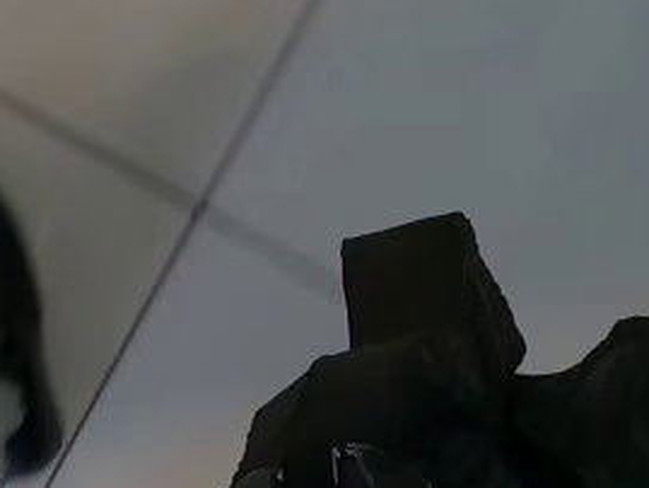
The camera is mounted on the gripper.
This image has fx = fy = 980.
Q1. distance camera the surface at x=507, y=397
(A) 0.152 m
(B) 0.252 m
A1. (A)

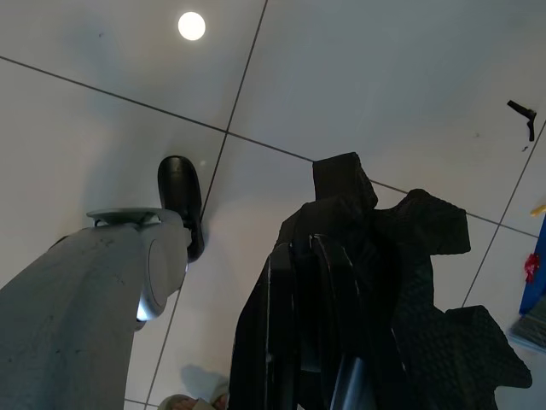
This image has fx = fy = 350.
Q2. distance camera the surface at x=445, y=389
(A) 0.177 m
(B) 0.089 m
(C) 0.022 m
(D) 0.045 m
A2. (B)

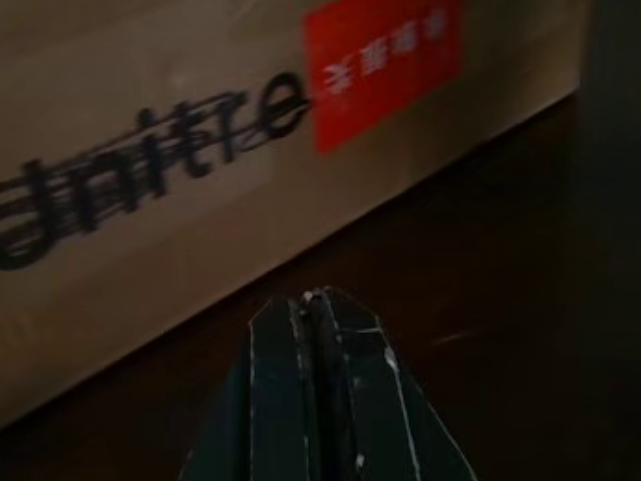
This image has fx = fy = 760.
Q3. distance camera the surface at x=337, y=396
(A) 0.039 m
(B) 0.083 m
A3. (B)

